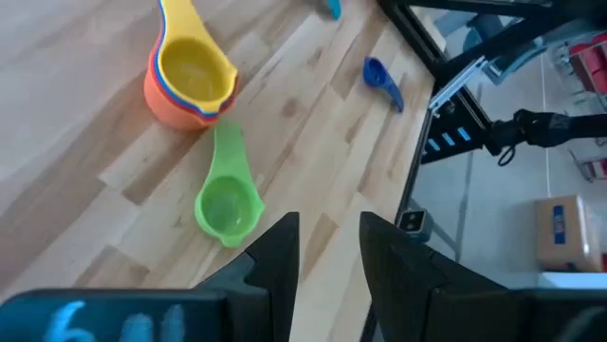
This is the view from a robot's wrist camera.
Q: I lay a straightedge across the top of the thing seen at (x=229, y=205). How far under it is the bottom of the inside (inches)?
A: 0.8 in
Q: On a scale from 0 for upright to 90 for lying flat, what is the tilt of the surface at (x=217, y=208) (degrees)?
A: 86 degrees
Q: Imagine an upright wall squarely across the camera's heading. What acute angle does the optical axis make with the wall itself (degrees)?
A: 40 degrees
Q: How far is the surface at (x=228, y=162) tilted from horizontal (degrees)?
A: 20 degrees
